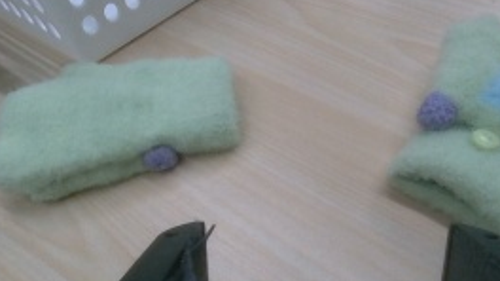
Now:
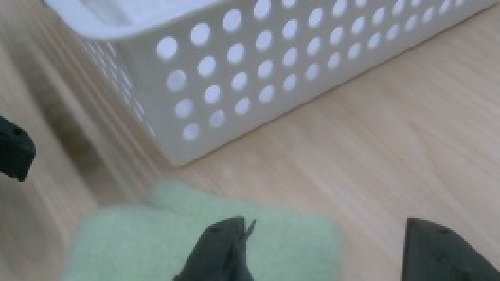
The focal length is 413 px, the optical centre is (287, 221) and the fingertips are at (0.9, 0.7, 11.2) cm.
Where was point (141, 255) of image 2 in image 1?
[60, 104]
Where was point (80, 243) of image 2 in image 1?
[3, 109]
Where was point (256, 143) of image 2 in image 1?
[155, 38]
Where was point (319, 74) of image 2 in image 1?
out of view
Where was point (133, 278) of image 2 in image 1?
[56, 119]
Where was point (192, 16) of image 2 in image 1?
out of view
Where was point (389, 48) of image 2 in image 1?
out of view
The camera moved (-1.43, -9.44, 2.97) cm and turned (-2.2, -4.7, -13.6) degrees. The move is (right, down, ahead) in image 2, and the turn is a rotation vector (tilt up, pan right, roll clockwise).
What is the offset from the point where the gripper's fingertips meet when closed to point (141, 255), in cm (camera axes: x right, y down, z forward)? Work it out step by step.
In image 1: (60, 104)
Lens distortion: small
Corrected for the turn = (60, 104) rotated by (2.2, 4.7, 13.6) degrees = (134, 46)
Disparity in y = 46 - 255 = -209 px
Pixels from centre = 46 - 221 = -175 px
Depth = (focal length × move down - pixels from centre × move ahead) / disparity = (413 × (-9.44) - (-175) × 2.97) / (-209) = (-3898.72 - (-519.75)) / (-209) = -3378.97 / (-209) = 16.2 cm
Right of the camera = (x - centre x) × depth / focal length = (141 - 287) × 16.2 / 413 = -5.7 cm
Down from the camera = (y - centre y) × depth / focal length = (255 - 221) × 16.2 / 413 = 1.3 cm
From the fingertips = (right, down, depth) - fingertips = (-5.7, 1.3, 16.2) - (0.9, 0.7, 11.2) = (-6.6, 0.6, 5.0) cm
Between the fingers? no
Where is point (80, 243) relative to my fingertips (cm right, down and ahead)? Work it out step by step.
In image 1: (3, 109)
Lens distortion: small
Corrected for the turn = (3, 109) rotated by (2.2, 4.7, 13.6) degrees = (81, 40)
Disparity in y = 40 - 243 = -203 px
Pixels from centre = 40 - 221 = -181 px
Depth = (focal length × move down - pixels from centre × move ahead) / disparity = (413 × (-9.44) - (-181) × 2.97) / (-203) = (-3898.72 - (-537.57)) / (-203) = -3361.15 / (-203) = 16.6 cm
Right of the camera = (x - centre x) × depth / focal length = (80 - 287) × 16.6 / 413 = -8.3 cm
Down from the camera = (y - centre y) × depth / focal length = (243 - 221) × 16.6 / 413 = 0.9 cm
From the fingertips = (right, down, depth) - fingertips = (-8.3, 0.9, 16.6) - (0.9, 0.7, 11.2) = (-9.2, 0.2, 5.4) cm
Between the fingers? no
